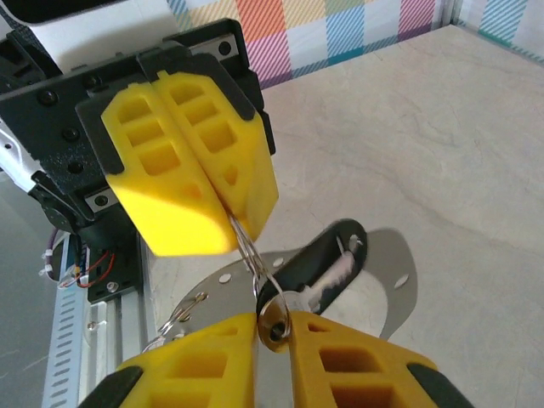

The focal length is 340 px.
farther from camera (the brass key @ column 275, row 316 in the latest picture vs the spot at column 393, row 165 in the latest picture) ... the spot at column 393, row 165 in the latest picture
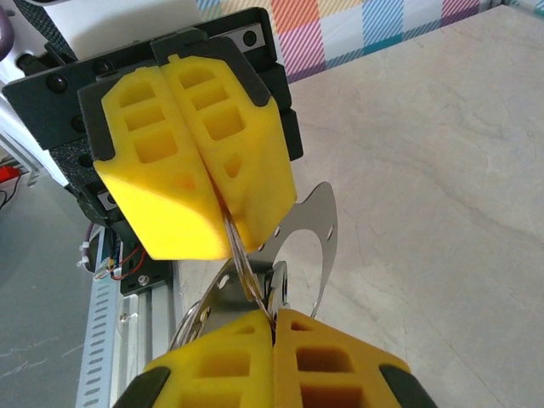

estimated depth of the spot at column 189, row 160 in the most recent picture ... 8.0 cm
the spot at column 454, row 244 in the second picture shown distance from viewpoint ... 36.6 cm
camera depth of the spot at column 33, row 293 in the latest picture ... 47.5 cm
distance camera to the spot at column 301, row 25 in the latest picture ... 64.6 cm
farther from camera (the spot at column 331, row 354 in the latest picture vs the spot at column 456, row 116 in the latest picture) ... the spot at column 456, row 116 in the latest picture
